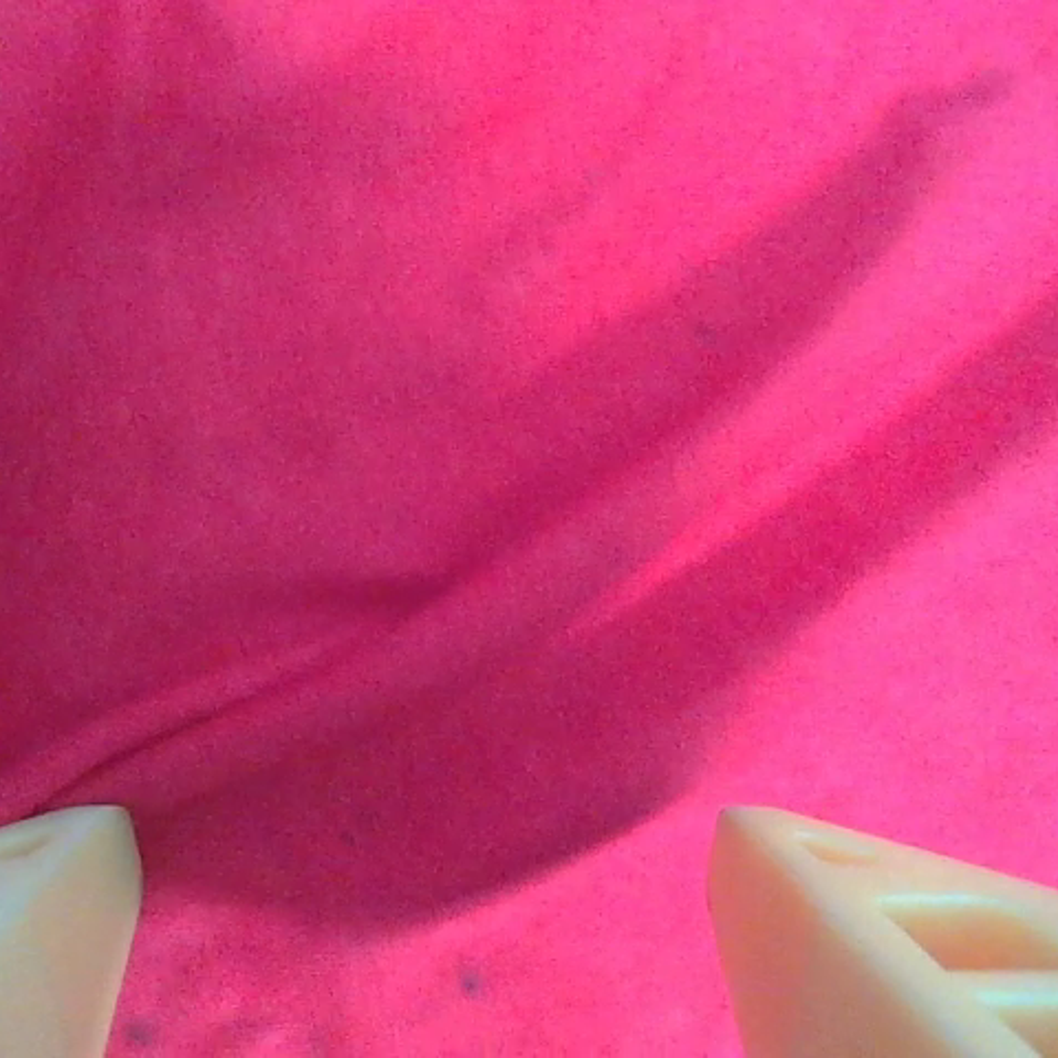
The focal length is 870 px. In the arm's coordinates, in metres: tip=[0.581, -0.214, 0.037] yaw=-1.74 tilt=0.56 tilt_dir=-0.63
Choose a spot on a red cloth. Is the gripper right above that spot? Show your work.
Red cloth: pixel (411, 450)
Where the gripper would land: (407, 839)
Error right in the image ≈ -0.001 m
Error up in the image ≈ 0.045 m
Image right, in the arm's axes = (cos(yaw), sin(yaw)) = (cos(-1.74), sin(-1.74)) = (-0.168, -0.986)
Image up, in the arm's axes = (-sin(yaw), cos(yaw)) = (0.986, -0.168)
Move = error right × image right + error up × image up = -0.001 × (-0.168, -0.986) + 0.045 × (0.986, -0.168) = (0.045, -0.007) m
Target = tip + move = (0.581, -0.214) + (0.045, -0.007) = (0.626, -0.221) m
Distance to move = √(0.045² + (-0.007)²) = 0.046 m
Lined up (within 0.02 m)? 0.046 ≥ 0.02, so no
